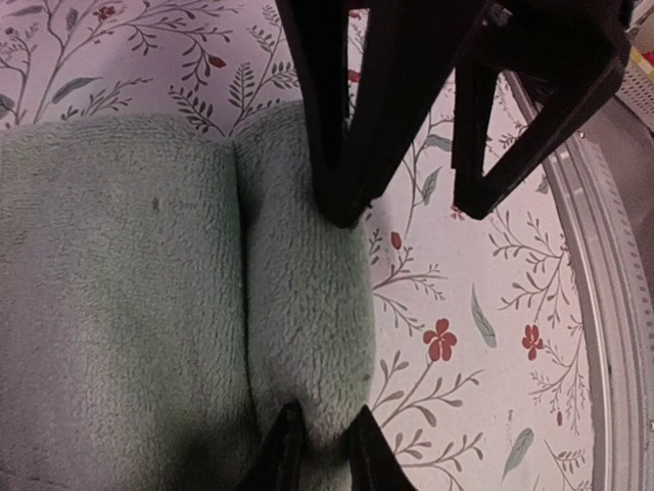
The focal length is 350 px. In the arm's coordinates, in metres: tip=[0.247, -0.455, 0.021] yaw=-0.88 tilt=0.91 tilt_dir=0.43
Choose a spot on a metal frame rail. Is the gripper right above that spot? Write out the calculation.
Metal frame rail: pixel (613, 307)
Going straight down, the gripper lands at: (325, 417)
Offset right in the picture ≈ 0.231 m
Offset up in the picture ≈ 0.043 m
Picture right, in the arm's axes = (cos(yaw), sin(yaw)) = (cos(-0.88), sin(-0.88)) = (0.637, -0.771)
Picture up, in the arm's axes = (-sin(yaw), cos(yaw)) = (0.771, 0.637)
Move = offset right × picture right + offset up × picture up = 0.231 × (0.637, -0.771) + 0.043 × (0.771, 0.637) = (0.180, -0.151) m
Goal = tip + move = (0.247, -0.455) + (0.180, -0.151) = (0.427, -0.606) m
Length of the move = √(0.180² + (-0.151)²) = 0.235 m
Lined up (within 0.02 m)? 0.235 ≥ 0.02, so no
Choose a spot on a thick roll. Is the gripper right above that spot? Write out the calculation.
Thick roll: pixel (307, 297)
Going straight down, the gripper lands at: (325, 417)
Offset right in the picture ≈ -0.012 m
Offset up in the picture ≈ 0.032 m
Picture right, in the arm's axes = (cos(yaw), sin(yaw)) = (cos(-0.88), sin(-0.88)) = (0.637, -0.771)
Picture up, in the arm's axes = (-sin(yaw), cos(yaw)) = (0.771, 0.637)
Move = offset right × picture right + offset up × picture up = -0.012 × (0.637, -0.771) + 0.032 × (0.771, 0.637) = (0.017, 0.030) m
Goal = tip + move = (0.247, -0.455) + (0.017, 0.030) = (0.264, -0.425) m
Length of the move = √(0.017² + 0.030²) = 0.034 m
Lined up (within 0.02 m)? 0.034 ≥ 0.02, so no
